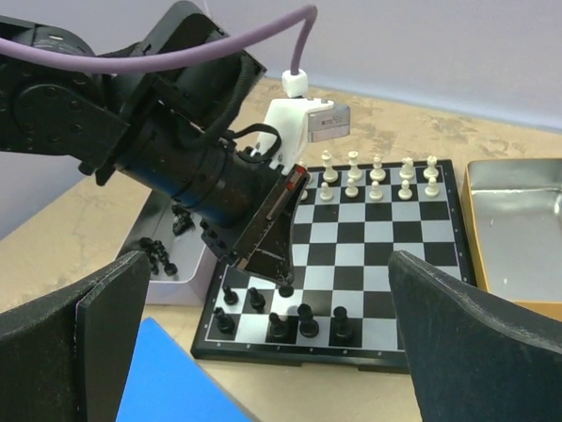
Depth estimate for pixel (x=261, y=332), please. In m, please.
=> Roughly 0.410 metres
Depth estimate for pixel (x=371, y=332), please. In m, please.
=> Roughly 0.387 metres
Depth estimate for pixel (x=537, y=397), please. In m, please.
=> Roughly 0.067 metres
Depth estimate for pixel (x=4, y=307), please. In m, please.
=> Roughly 0.530 metres
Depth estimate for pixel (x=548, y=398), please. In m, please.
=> Roughly 0.065 metres
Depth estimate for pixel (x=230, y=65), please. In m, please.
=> Roughly 0.252 metres
